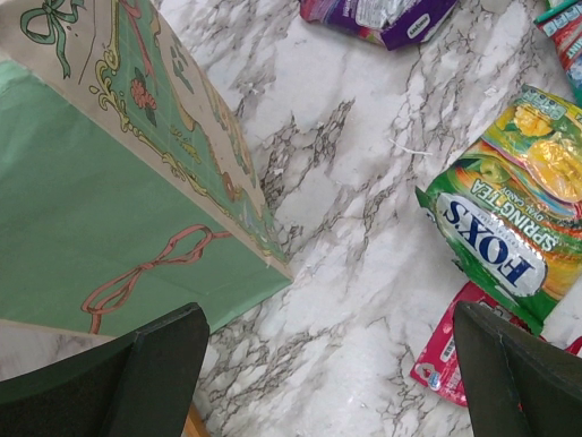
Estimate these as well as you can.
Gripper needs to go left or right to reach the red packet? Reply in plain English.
Right!
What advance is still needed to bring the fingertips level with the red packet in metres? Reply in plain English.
Estimated 0.063 m.
